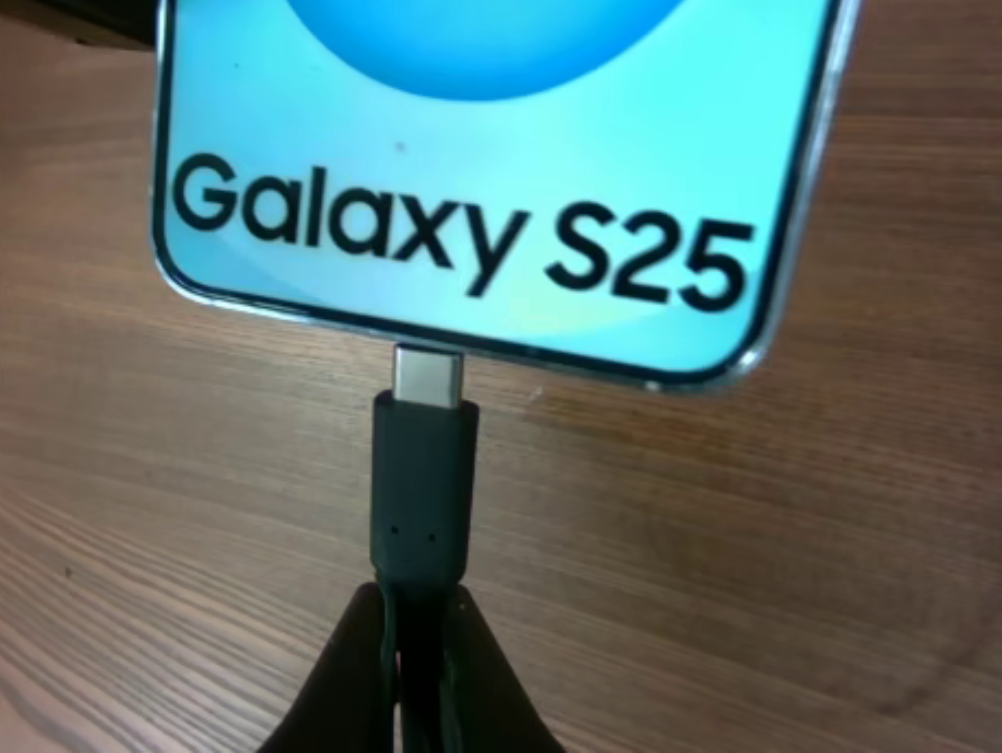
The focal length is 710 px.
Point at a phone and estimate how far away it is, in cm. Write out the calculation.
Pixel: (488, 152)
Endpoints: (156, 177), (812, 177)
Size in the image = 812 - 156 = 656 px
Real size ≈ 6.9 cm
Depth = focal length * real size / size in the image = 710 * 6.9 / 656 = 7.5 cm
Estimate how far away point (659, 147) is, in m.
0.068
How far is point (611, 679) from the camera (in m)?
0.294
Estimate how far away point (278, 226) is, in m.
0.079
